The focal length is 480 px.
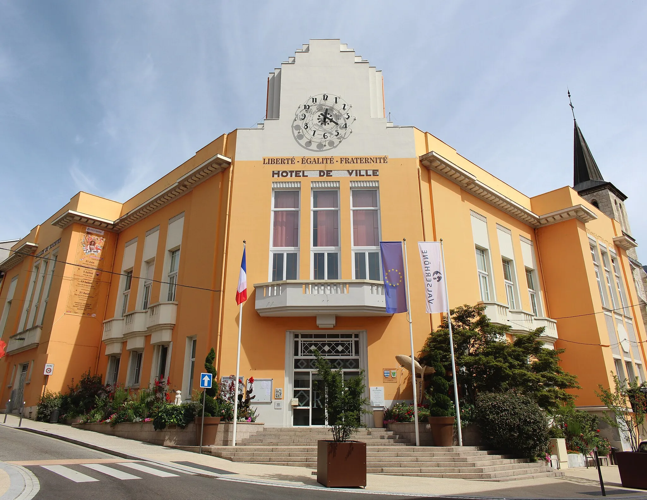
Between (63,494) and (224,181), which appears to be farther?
(224,181)

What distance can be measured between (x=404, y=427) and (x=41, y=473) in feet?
34.2

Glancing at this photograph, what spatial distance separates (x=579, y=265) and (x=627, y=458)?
14753 millimetres

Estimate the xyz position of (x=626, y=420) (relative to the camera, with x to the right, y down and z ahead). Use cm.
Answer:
(1030, 577, 1630)

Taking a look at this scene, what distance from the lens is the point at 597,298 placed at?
2478cm

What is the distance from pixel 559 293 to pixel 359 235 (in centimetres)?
1277

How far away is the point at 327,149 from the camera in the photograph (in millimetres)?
20672

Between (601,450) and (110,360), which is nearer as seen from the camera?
(601,450)

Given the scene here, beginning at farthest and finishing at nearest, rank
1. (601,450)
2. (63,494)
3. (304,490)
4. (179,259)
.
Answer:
1. (179,259)
2. (601,450)
3. (304,490)
4. (63,494)

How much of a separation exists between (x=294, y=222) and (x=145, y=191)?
11.3 metres

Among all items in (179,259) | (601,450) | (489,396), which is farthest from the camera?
(179,259)

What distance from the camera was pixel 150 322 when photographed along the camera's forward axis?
72.0 ft

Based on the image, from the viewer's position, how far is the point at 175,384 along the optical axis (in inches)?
771

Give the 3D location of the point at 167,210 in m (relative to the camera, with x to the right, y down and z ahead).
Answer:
(-8.05, -2.01, 24.73)

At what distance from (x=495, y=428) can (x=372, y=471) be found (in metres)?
4.49

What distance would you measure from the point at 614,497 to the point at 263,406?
432 inches

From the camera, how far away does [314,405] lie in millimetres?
17688

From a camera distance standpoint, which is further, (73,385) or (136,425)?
(73,385)

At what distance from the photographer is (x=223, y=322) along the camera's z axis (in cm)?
1850

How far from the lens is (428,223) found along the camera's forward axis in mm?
20062

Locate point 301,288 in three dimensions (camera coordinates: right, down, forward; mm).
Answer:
(-799, 1429, 17734)

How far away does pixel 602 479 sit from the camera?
12602 millimetres

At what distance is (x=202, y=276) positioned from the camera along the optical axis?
66.8 feet
